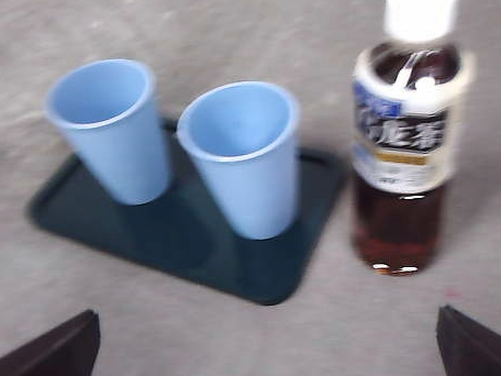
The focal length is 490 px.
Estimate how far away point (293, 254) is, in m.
0.39
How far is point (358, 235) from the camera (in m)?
0.37
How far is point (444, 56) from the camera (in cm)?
24.5
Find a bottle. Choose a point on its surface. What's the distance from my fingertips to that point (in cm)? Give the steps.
Where the fingertips would meet: at (271, 324), depth ≈ 12.3 cm
Bottle: at (411, 80), depth ≈ 24.5 cm
Forward = object depth − fingertip depth = 24.5 − 12.3 = 12.2 cm
Right of the fingertips ≈ 7.0 cm
Down from the fingertips ≈ -9.1 cm
Total distance = √(forward² + right² + down²) = √(12.2² + 7.0² + (-9.1)²) = 16.8 cm
